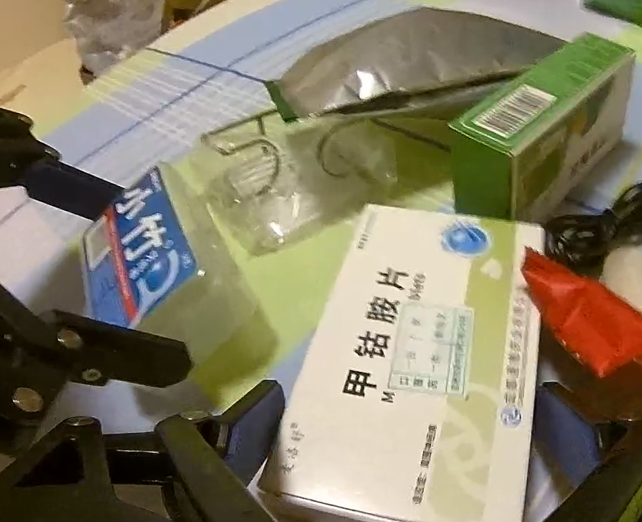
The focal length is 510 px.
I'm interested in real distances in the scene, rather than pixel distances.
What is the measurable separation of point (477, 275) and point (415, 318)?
25 millimetres

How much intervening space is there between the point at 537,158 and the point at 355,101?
0.260 ft

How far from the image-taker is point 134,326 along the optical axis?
0.158 meters

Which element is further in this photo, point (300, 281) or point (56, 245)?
point (56, 245)

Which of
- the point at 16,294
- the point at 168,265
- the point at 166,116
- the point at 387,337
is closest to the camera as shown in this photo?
the point at 387,337

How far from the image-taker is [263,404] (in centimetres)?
12.2

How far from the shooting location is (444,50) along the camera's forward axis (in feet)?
0.762

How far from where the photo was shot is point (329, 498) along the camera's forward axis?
115 mm

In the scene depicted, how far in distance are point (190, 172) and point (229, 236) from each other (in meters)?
0.064

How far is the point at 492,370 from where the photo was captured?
129mm

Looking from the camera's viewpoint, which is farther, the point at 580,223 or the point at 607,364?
the point at 580,223

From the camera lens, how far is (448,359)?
13.4 cm

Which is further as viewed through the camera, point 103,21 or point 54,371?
point 103,21

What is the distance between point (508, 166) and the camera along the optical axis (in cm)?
17.6

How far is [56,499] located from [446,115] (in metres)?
0.222

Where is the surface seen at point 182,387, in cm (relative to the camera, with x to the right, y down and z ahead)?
(-5.3, 4.7, 18.8)

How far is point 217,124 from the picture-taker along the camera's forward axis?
31.6 centimetres

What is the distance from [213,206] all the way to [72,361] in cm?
14.6

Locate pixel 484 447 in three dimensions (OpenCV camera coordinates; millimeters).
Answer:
(38, 45, 115)

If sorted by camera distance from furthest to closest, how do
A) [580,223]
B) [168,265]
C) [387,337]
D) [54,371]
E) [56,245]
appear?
[56,245] > [580,223] > [168,265] > [387,337] > [54,371]

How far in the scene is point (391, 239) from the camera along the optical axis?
0.551ft

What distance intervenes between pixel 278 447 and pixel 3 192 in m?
0.300

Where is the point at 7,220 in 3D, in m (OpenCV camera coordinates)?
(-0.202, -0.026, 0.288)
